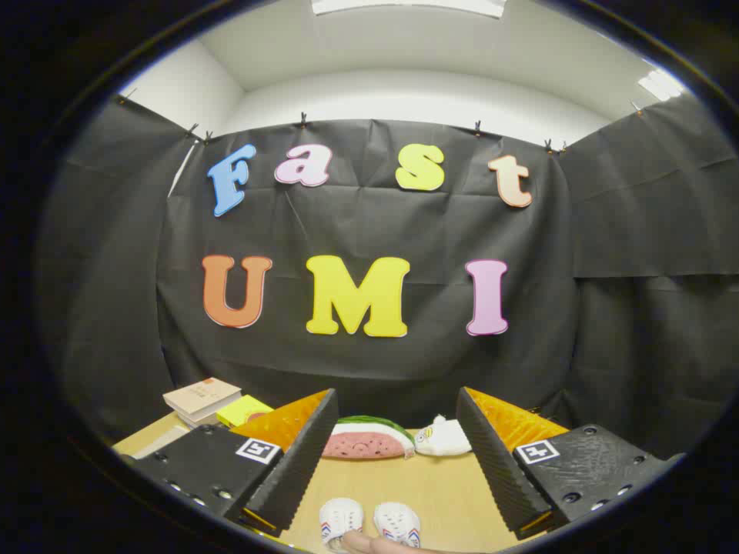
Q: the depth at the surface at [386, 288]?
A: 82.0 centimeters
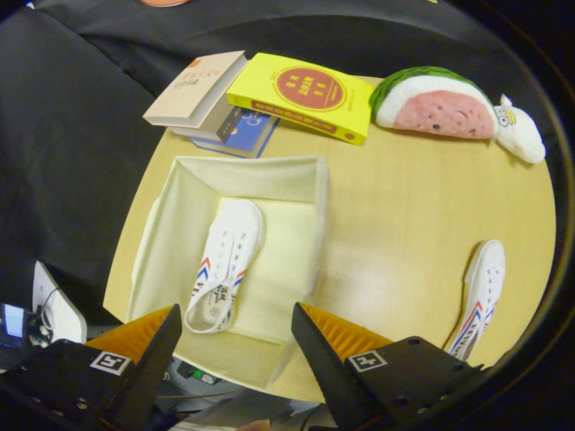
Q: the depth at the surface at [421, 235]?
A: 32.6 centimeters
